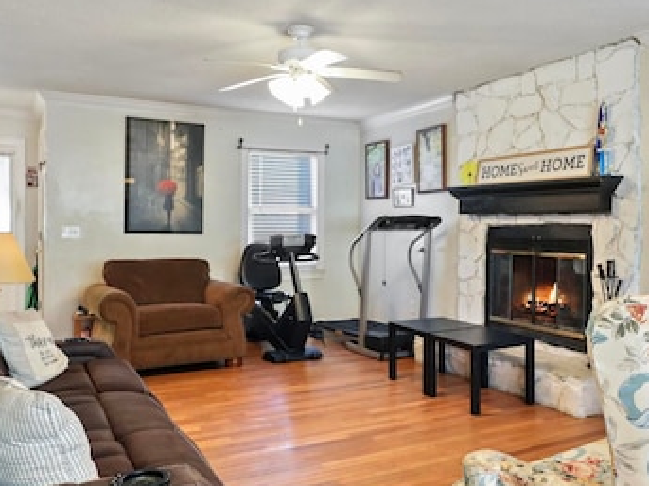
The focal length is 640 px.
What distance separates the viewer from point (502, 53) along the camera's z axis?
4.26 metres

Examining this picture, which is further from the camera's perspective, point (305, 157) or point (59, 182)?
point (305, 157)

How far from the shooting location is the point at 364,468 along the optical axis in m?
3.14

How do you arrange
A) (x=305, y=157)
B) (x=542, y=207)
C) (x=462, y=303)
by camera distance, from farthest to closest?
(x=305, y=157) → (x=462, y=303) → (x=542, y=207)

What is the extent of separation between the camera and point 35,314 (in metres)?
3.28

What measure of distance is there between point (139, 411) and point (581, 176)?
3.10 metres

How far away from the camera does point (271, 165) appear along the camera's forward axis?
22.6 feet

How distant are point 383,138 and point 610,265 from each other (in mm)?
3324

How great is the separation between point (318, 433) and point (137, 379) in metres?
1.12

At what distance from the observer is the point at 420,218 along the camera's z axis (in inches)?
222

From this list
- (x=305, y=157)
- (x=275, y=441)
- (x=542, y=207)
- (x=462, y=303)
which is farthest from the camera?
(x=305, y=157)

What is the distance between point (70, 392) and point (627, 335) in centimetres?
235

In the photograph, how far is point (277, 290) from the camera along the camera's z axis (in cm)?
673

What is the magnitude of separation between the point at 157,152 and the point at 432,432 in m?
3.97

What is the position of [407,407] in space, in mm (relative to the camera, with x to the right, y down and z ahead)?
(547, 1064, 4151)

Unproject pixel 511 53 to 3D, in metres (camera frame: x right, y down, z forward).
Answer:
(1.29, -1.30, 4.26)

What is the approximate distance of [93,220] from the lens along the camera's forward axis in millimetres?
6070

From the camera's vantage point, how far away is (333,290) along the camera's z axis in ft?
23.5

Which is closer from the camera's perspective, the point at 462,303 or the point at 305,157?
the point at 462,303

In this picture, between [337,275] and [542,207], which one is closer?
[542,207]

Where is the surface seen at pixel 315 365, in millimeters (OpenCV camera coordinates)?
(-68, 1035, 5472)

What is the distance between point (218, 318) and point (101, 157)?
194 cm

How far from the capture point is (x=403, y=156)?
6.44 meters
